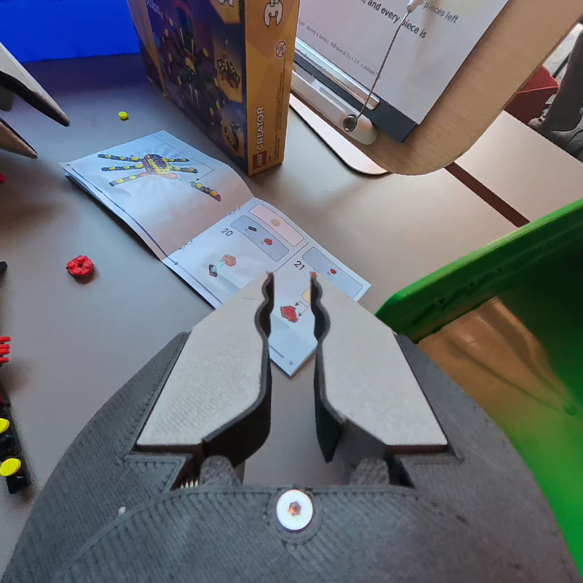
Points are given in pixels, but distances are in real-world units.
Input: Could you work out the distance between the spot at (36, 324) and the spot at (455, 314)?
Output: 29.3 cm
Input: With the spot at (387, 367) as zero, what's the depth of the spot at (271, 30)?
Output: 12.7 cm
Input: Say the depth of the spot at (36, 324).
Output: 20.0 cm
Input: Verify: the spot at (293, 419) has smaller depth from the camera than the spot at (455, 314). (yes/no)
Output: Yes
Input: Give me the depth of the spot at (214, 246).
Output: 24.4 cm
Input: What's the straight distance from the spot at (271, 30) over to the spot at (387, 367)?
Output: 23.6 cm
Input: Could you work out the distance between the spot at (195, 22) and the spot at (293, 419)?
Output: 29.3 cm
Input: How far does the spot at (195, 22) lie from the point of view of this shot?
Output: 23.2 cm
